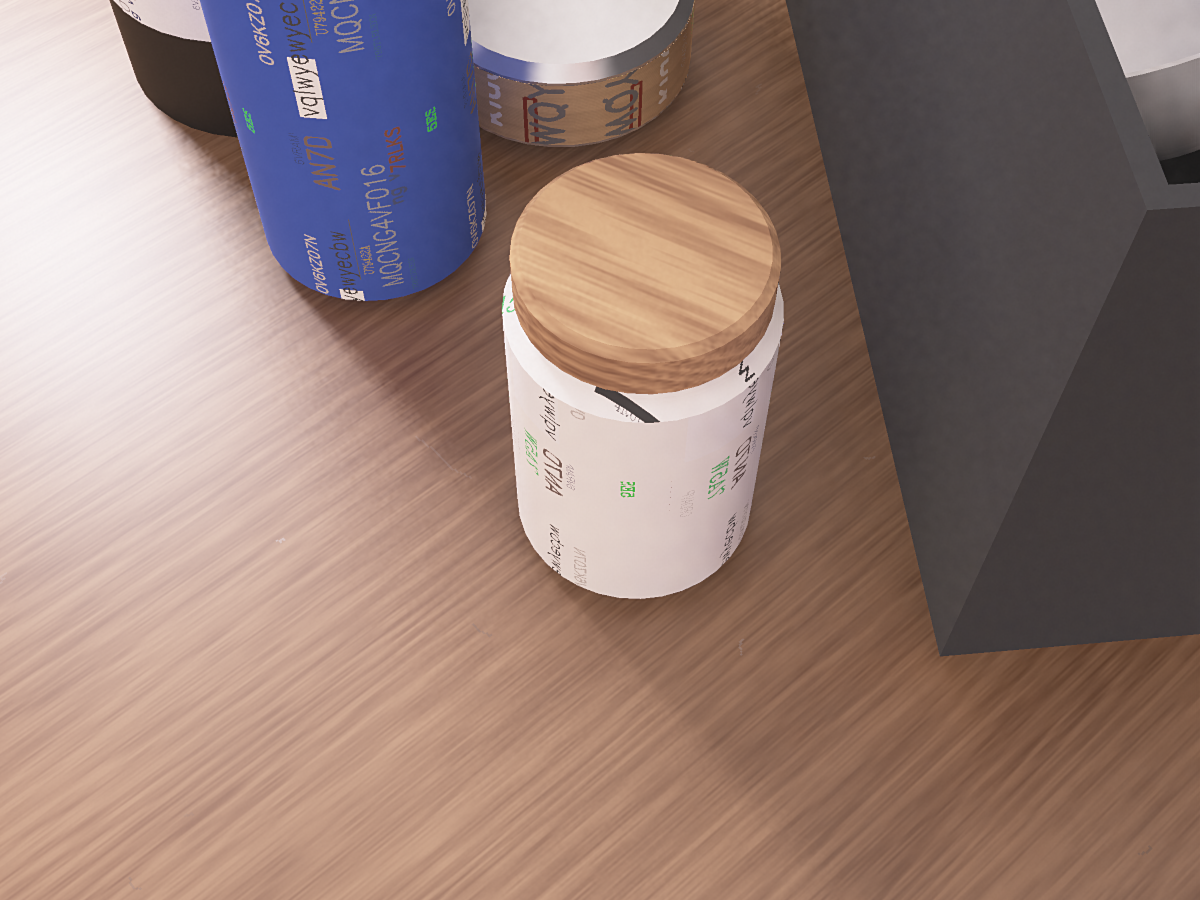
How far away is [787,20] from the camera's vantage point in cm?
51.0

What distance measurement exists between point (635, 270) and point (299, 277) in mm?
158

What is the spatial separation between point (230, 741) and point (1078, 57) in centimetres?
24.9

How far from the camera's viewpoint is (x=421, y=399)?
1.396 feet

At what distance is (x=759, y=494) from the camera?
40.9 centimetres

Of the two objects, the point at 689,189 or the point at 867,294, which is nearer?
the point at 689,189

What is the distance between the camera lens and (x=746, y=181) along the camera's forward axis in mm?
470

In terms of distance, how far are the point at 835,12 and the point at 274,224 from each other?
0.175 meters

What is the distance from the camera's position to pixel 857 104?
0.425 meters

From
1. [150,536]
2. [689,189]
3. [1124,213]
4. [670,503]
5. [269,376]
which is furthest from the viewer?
[269,376]

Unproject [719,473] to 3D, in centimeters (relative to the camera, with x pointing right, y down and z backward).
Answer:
(2.7, 0.5, -34.4)

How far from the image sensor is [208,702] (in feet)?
1.233

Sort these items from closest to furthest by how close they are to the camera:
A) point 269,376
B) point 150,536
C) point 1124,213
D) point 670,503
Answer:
point 1124,213, point 670,503, point 150,536, point 269,376

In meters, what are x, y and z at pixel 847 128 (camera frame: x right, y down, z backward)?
(0.072, -0.094, -0.439)

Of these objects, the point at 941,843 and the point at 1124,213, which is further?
the point at 941,843

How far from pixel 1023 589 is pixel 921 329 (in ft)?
0.229

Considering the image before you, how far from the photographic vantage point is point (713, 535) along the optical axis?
1.214 ft

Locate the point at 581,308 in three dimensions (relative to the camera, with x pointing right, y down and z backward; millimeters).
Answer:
(-4, -29, -307)

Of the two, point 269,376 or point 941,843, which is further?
point 269,376

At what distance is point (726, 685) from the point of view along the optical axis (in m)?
0.379

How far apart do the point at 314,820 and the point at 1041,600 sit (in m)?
0.182

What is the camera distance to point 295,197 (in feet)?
1.326

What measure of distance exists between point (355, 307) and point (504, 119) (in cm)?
7.8
